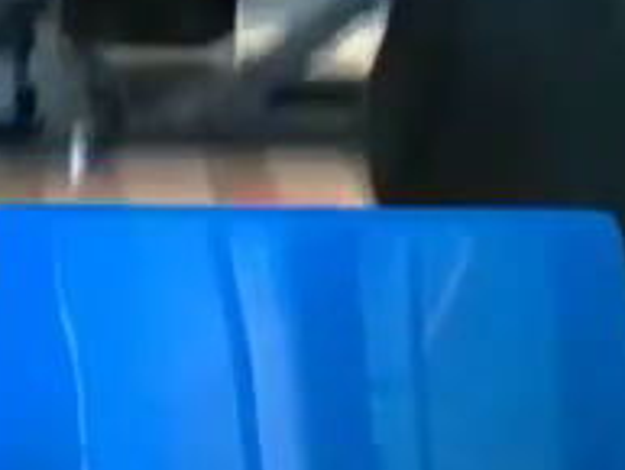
Query: The point at [170, 115] vs the point at [435, 238]: how much deeper into the scene is the first, in mm? Return JSON.
Result: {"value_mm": 643}
Query: The point at [357, 173] vs the point at [558, 293]: how much deeper into the scene is the first, in mm? Return JSON.
Result: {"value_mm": 634}
Query: Would you say the point at [89, 231] sits under 40 mm away from the camera? Return JSON.
Result: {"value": false}
Query: Depth estimate for the point at [4, 367], please. Answer in mm. Return JSON.
Result: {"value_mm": 61}
Query: Using depth, how far is the point at [558, 293] from the point at [4, 367], in mm? Return JSON.
Result: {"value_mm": 36}
Query: Depth to the point at [92, 306], please. Answer in mm. Return JSON.
Result: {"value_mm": 64}
Query: If you stretched a string from the point at [357, 173] straight to the point at [89, 231], how long would it be, in mm? Return JSON.
Result: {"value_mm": 642}
